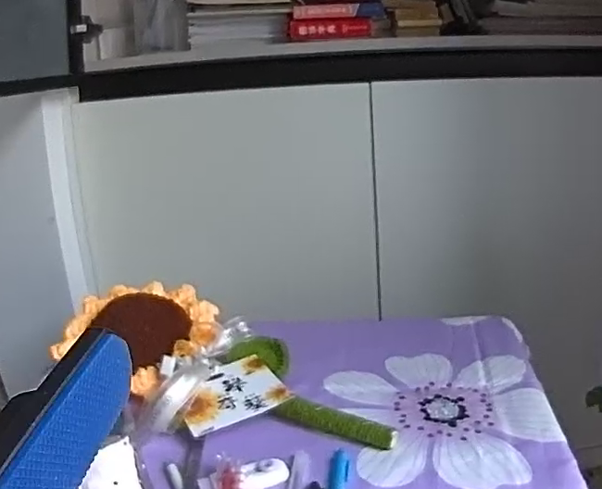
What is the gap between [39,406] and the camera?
0.091 meters

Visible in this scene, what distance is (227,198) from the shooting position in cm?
95.5

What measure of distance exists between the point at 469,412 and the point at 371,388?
0.115m

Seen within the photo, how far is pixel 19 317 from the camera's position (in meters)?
1.014

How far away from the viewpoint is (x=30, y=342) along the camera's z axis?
3.373 ft

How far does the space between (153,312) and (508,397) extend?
40.9 cm

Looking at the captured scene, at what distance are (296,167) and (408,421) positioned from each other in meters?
0.495

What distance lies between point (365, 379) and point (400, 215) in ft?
1.212

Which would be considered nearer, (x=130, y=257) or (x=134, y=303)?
(x=134, y=303)

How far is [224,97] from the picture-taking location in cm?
90.1

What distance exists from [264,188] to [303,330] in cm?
28.1

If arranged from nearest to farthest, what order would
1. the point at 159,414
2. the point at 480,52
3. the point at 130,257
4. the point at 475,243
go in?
the point at 159,414
the point at 480,52
the point at 475,243
the point at 130,257

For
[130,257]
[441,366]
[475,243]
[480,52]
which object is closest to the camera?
[441,366]

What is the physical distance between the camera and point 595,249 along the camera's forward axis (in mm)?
918

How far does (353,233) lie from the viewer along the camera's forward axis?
951mm

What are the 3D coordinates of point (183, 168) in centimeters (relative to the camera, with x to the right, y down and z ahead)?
(-19.9, -12.5, 94.6)

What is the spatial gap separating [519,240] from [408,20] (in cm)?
42.0

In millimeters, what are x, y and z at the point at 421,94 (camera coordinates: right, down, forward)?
(190, -235, 866)

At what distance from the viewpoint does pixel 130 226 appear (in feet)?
3.258

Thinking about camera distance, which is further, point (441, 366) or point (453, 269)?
point (453, 269)

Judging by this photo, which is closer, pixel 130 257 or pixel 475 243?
pixel 475 243

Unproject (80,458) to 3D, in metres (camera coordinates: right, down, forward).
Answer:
(-0.042, 0.041, 0.097)

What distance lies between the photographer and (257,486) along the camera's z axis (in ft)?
1.539
